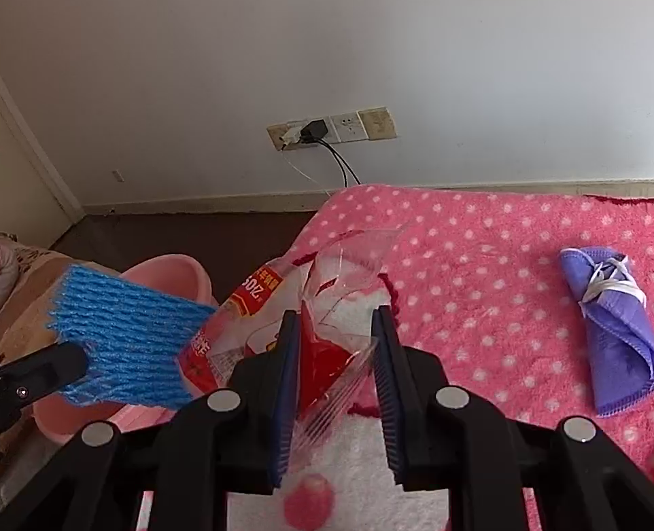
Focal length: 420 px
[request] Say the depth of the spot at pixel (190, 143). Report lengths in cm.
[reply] 151.1
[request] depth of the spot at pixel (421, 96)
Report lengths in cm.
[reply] 89.6
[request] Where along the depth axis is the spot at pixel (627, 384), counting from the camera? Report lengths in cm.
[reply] 14.7
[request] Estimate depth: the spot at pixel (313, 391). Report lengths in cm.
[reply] 11.5
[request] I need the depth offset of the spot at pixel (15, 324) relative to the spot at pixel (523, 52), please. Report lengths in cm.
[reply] -20.9
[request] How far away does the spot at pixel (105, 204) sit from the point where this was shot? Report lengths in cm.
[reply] 249.7
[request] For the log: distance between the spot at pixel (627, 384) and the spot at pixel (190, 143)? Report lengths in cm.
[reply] 160.3
